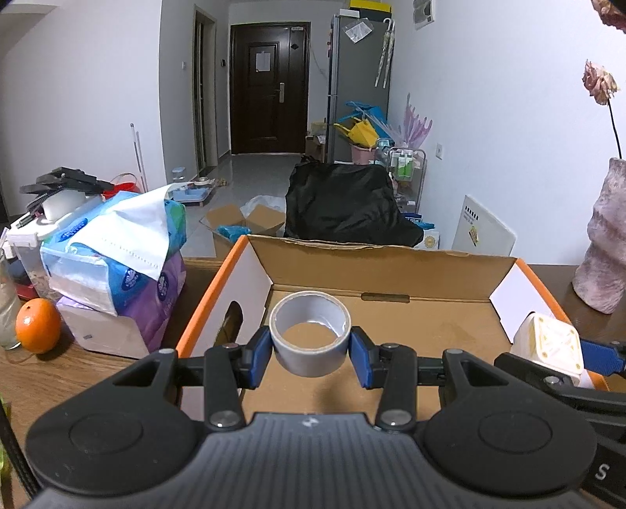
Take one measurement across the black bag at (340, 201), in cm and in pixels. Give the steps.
Actual size ≈ 50.5 cm
Endpoints: (285, 196), (399, 208)
Size in the image = √((399 - 285)² + (208 - 196)²) = 115 px
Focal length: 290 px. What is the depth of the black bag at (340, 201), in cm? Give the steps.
Distance from the camera = focal length × actual size / size in the image = 290 × 50.5 / 115 = 127.3 cm
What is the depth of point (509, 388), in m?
0.062
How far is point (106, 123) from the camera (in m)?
1.890
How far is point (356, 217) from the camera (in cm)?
130.1
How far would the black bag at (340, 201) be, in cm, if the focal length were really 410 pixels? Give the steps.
Distance from the camera = focal length × actual size / size in the image = 410 × 50.5 / 115 = 180.0 cm
